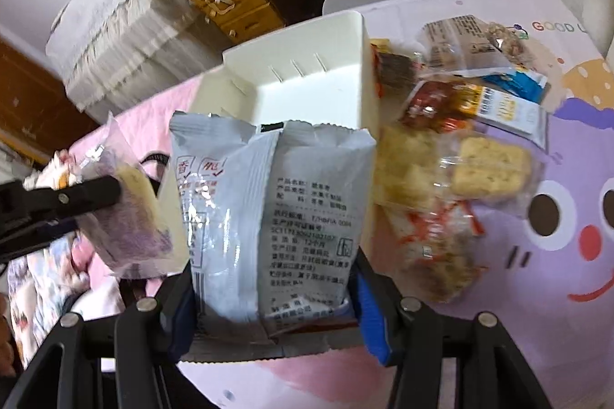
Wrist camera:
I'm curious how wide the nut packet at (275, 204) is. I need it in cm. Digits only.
6.3
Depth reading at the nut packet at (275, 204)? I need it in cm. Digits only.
9.1
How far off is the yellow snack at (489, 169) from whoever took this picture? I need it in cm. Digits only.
18.6
